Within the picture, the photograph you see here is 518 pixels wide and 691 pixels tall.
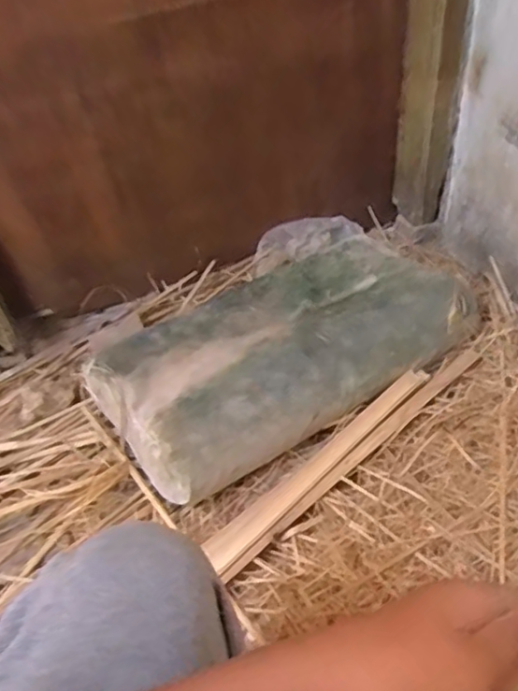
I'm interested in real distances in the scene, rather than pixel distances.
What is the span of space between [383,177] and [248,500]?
73.9cm

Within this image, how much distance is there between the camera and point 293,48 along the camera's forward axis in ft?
3.527

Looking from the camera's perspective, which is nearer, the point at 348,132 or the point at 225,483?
the point at 225,483

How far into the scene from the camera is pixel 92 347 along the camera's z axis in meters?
1.175

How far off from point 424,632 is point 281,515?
58.8cm

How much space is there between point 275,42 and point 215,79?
0.115m

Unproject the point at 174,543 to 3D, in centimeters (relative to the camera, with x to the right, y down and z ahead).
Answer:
(-5.8, 13.6, 41.7)

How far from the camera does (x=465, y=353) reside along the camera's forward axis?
40.45 inches

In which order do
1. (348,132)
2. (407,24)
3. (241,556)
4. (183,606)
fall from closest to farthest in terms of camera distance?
1. (183,606)
2. (241,556)
3. (407,24)
4. (348,132)

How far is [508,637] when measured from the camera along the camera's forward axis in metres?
0.285

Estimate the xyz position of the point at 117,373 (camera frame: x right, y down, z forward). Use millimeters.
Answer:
(-224, 47, 993)

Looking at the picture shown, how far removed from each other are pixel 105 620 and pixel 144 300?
3.031 feet

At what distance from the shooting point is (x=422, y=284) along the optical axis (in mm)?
1031

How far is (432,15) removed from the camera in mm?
999

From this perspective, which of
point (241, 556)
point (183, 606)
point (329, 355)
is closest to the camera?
point (183, 606)

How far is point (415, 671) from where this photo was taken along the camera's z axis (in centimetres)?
26.5

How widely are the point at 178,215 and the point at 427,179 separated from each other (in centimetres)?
48.3

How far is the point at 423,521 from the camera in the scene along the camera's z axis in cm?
80.9

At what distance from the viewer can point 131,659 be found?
36.6 centimetres

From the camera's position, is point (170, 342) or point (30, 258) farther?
point (30, 258)

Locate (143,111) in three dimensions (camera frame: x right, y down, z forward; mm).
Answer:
(-186, -377, 1050)

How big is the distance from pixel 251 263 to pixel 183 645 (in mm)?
963

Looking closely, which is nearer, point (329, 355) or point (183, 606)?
point (183, 606)
